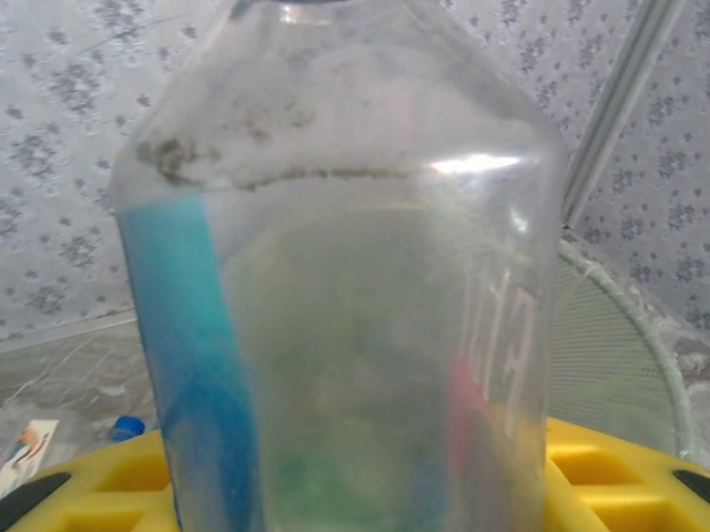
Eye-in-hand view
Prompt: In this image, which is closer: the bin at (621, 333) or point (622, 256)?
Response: the bin at (621, 333)

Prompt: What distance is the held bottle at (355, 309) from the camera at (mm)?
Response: 57 mm

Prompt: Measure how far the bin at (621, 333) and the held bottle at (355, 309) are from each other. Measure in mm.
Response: 262 mm

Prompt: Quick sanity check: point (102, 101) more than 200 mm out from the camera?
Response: yes

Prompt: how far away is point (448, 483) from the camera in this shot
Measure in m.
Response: 0.058 m

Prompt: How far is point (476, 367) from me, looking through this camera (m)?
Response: 0.061 m

